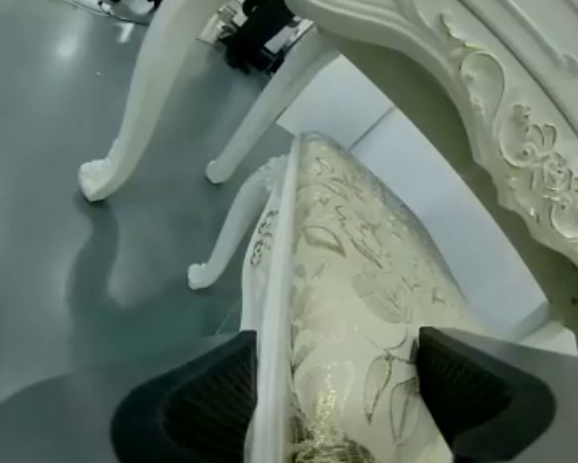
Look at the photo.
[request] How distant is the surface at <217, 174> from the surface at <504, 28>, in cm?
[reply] 75.4 centimetres.
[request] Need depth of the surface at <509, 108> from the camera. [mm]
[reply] 130 millimetres.
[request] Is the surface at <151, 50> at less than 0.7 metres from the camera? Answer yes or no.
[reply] Yes.
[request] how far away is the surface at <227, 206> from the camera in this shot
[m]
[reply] 0.765 metres.
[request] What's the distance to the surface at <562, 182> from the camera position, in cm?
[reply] 11.8 centimetres.
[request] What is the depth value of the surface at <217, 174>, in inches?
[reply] 29.6 inches.
